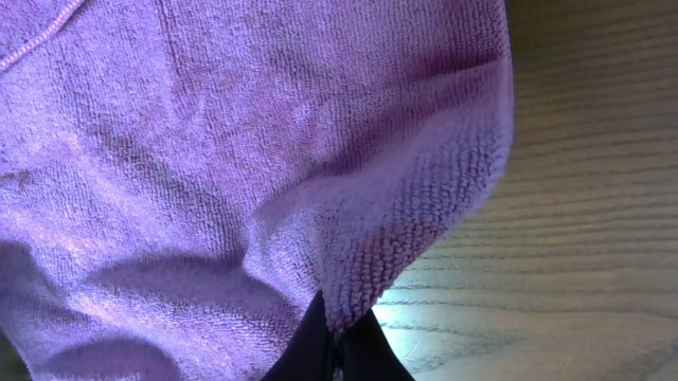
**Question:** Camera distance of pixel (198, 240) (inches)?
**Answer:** Approximately 7 in.

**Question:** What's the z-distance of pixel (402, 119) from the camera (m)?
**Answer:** Approximately 0.13 m.

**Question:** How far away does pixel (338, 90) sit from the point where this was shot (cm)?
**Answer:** Approximately 14 cm.

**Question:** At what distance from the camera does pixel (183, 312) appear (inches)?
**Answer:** Approximately 7 in.

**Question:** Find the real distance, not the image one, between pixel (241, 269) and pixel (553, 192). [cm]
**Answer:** Approximately 15 cm.

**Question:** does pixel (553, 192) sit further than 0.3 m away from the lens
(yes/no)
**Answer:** No.

